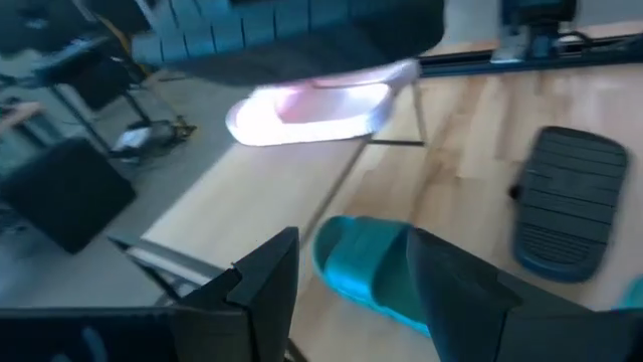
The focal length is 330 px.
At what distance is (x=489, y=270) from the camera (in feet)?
0.240

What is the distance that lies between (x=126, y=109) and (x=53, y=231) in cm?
228.9

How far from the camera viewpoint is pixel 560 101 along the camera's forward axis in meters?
0.562

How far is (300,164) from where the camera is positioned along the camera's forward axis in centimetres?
38.8

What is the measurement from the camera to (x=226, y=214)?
0.361 meters

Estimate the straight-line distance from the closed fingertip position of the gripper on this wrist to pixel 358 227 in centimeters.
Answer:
31.0

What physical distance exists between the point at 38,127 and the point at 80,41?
2.582 feet

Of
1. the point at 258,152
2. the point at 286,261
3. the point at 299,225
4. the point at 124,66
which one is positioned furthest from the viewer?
the point at 124,66

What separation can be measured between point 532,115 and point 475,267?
59.5 cm

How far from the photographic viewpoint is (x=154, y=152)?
10.097ft

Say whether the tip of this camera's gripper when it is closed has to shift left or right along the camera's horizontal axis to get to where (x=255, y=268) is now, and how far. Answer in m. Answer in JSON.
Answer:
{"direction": "left", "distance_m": 0.026}

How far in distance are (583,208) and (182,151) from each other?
3026mm

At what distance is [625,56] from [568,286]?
49.8 centimetres

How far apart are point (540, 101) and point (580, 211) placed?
12.09 inches

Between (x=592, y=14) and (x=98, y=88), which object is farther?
(x=98, y=88)

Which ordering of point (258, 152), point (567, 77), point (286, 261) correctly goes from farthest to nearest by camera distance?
point (567, 77)
point (258, 152)
point (286, 261)

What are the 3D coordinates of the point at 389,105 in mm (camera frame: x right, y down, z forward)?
(78, -96, 392)

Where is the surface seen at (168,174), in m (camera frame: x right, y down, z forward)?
(-1.282, -0.082, 2.661)

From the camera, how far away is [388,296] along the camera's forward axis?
1.195 feet

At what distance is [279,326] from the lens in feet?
0.261

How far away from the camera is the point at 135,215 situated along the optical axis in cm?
233.2

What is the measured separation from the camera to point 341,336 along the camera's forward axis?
14.60 inches

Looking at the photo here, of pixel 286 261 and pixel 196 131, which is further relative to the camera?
pixel 196 131

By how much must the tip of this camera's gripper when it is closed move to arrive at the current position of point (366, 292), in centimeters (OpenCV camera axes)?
(3.5, 9.8, 24.5)

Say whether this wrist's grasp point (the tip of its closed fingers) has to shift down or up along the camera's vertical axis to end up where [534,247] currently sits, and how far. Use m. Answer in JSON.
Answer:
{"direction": "down", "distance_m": 0.049}

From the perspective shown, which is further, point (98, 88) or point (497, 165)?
point (98, 88)

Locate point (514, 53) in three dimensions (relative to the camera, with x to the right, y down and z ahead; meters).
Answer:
(0.380, -0.261, 0.643)
